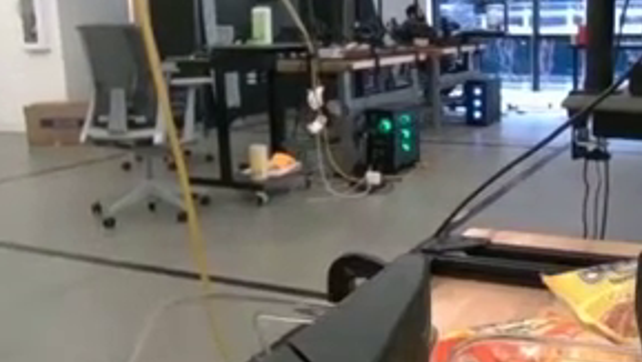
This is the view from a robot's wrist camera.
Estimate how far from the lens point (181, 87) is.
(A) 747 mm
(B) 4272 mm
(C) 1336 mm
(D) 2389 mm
B
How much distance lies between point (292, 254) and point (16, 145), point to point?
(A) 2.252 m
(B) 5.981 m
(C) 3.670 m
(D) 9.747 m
C
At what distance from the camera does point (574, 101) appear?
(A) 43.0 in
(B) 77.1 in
A
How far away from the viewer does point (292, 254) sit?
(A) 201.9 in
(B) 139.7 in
B
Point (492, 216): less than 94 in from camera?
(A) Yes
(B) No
B
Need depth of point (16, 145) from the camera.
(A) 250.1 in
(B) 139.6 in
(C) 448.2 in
A
